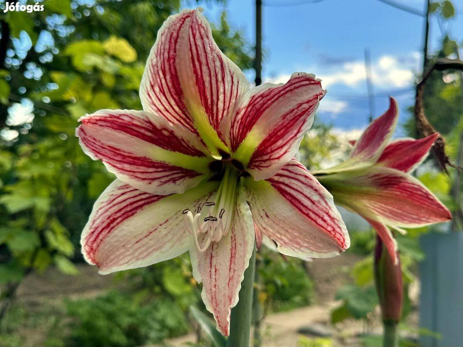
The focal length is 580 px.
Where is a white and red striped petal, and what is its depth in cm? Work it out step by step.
Position in the image: (226, 266)
Edge pixels: (217, 328), (242, 192)
Size in the image = √((242 − 217)² + (328 − 192)²) = 138 px
Actual size ≈ 7.9 cm
Depth = focal length × actual size / size in the image = 580 × 7.9 / 138 = 33.2 cm
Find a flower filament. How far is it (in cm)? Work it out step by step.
Position in the image: (213, 214)
Edge pixels: (196, 246), (236, 171)
Size in the image = √((236 − 196)² + (246 − 171)²) = 85 px
Actual size ≈ 5.1 cm
Depth = focal length × actual size / size in the image = 580 × 5.1 / 85 = 34.8 cm
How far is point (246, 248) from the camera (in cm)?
32.8
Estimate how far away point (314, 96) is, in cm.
31.8
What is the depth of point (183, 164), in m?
0.358
